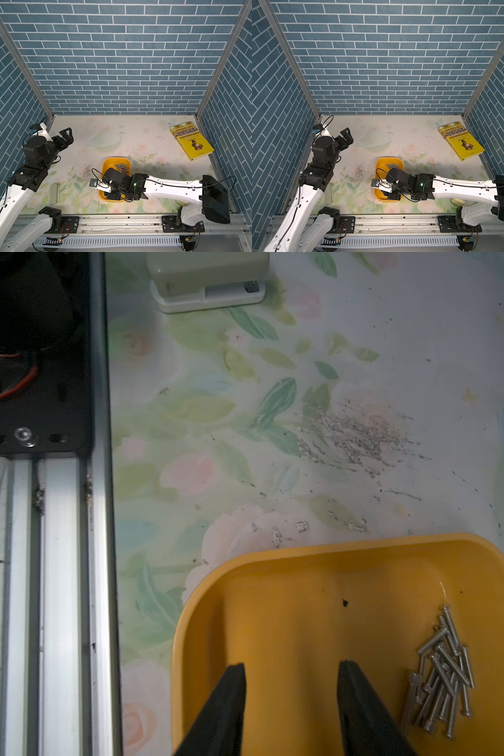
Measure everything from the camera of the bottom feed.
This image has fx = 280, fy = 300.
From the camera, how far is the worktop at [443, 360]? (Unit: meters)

0.319 m

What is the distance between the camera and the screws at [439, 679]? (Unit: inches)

8.8 in

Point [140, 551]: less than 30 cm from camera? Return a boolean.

true

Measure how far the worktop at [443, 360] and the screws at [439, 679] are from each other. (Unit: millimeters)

324 mm

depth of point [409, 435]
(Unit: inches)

11.2 in

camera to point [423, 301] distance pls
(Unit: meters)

0.336 m

